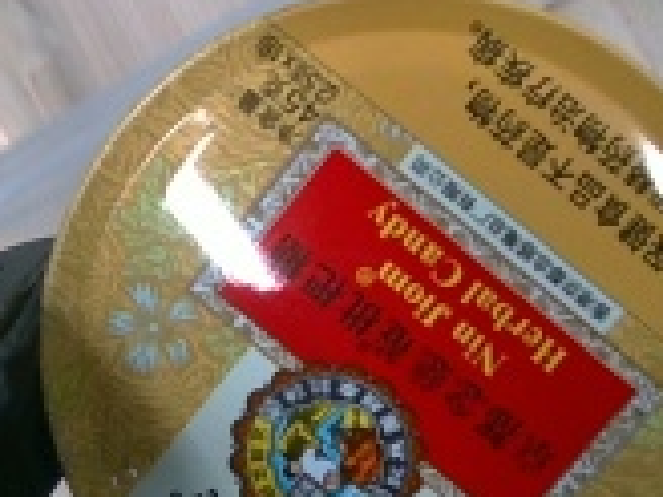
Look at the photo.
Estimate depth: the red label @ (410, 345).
About 7.5 cm
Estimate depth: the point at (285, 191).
About 7.3 cm
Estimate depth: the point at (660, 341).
About 7.4 cm
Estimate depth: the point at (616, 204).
About 7.3 cm
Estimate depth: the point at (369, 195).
About 7.3 cm
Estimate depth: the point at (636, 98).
About 7.2 cm
